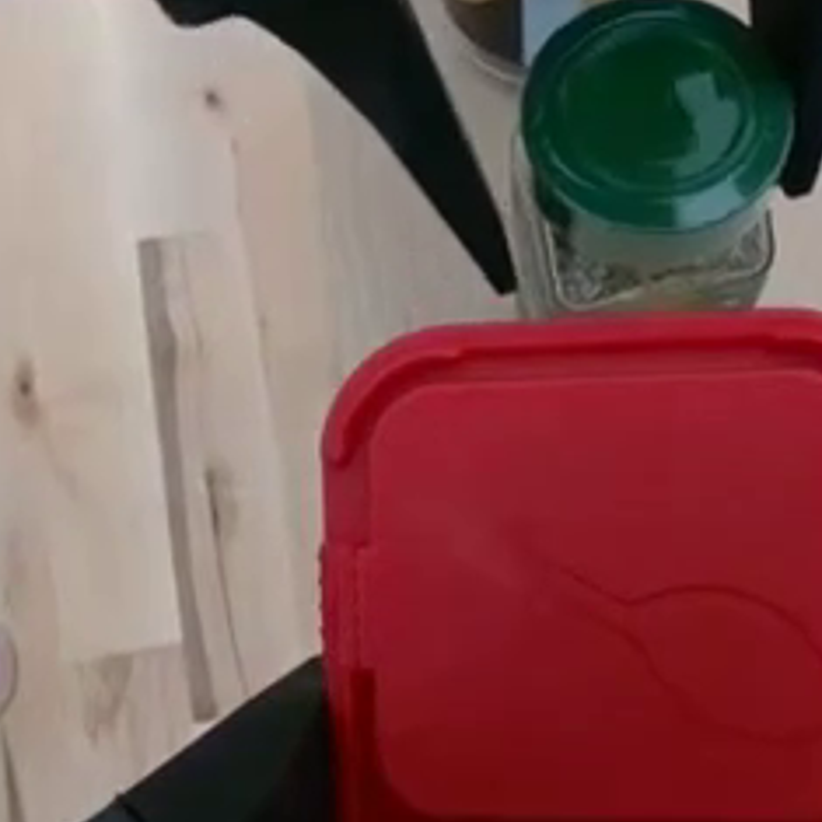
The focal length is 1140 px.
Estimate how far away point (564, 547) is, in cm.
8.6
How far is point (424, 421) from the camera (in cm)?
8.8
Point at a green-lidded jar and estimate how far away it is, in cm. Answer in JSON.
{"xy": [655, 106], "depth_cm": 18.2}
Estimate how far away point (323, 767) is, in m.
0.087
